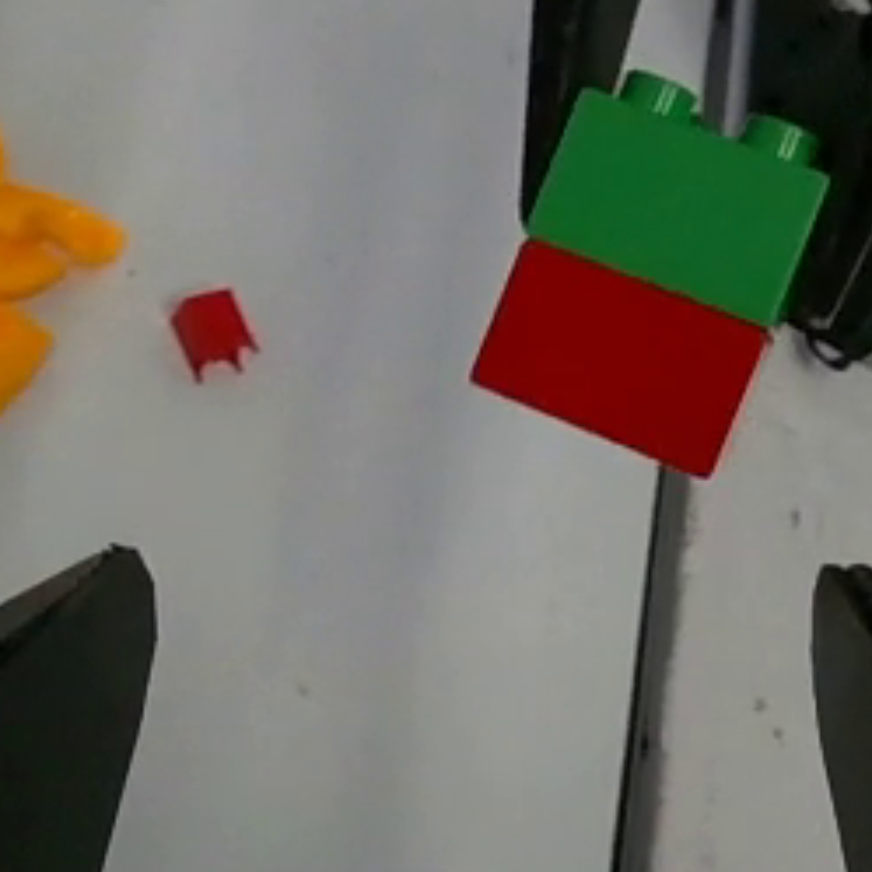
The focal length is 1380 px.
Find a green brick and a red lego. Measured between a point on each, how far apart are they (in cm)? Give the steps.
Green brick: at (688, 208), depth ≈ 16.0 cm
Red lego: at (600, 348), depth ≈ 16.2 cm
Difference across the image ≈ 1.9 cm
Depth difference = 16.2 - 16.0 = 0.2 cm
Total distance = sqrt(difference across the image^2 + depth difference^2) = sqrt(1.9^2 + 0.2^2) = 1.9 cm
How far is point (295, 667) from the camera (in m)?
0.396
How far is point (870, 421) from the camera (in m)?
0.564
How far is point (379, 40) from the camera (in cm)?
51.0
